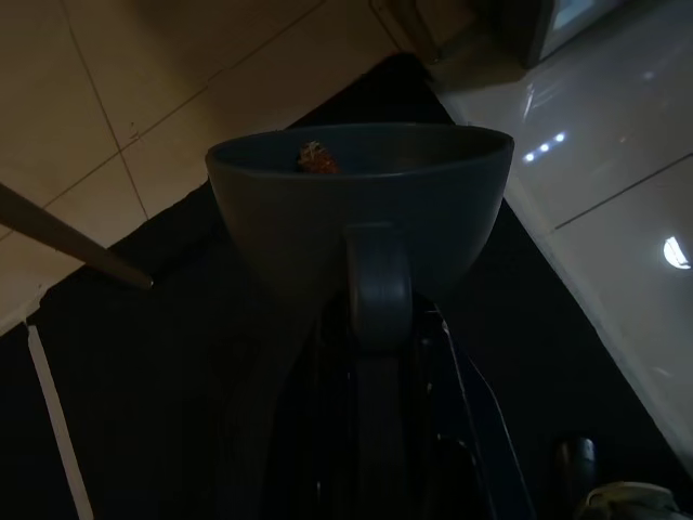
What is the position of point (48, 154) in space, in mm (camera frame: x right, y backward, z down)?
(-574, -837, -196)

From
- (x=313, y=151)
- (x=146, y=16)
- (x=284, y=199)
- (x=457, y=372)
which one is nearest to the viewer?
(x=457, y=372)

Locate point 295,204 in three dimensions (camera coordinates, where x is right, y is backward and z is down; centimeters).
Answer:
(-1.3, -10.2, -1.2)

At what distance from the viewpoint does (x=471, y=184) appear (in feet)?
0.341

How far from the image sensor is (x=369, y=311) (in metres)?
0.080

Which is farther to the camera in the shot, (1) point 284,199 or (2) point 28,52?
(2) point 28,52

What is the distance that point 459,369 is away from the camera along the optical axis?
0.077 metres

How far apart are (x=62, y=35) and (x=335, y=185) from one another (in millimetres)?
1050

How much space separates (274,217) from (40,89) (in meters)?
1.014

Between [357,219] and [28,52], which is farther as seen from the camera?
[28,52]

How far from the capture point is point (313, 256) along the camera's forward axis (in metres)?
0.106

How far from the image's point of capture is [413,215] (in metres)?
0.098

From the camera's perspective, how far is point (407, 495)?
0.069 meters

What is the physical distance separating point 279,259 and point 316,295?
13 mm

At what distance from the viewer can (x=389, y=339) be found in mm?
81

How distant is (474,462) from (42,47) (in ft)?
3.689

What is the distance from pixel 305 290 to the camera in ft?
0.370

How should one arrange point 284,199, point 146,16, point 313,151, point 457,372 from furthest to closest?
1. point 146,16
2. point 313,151
3. point 284,199
4. point 457,372

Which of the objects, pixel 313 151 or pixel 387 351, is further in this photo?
pixel 313 151

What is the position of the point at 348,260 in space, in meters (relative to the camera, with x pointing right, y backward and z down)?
(0.000, -0.087, 0.001)

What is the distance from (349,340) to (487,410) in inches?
1.04

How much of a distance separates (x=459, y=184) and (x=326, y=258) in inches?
1.38

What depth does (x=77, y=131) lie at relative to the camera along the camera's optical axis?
83.0cm
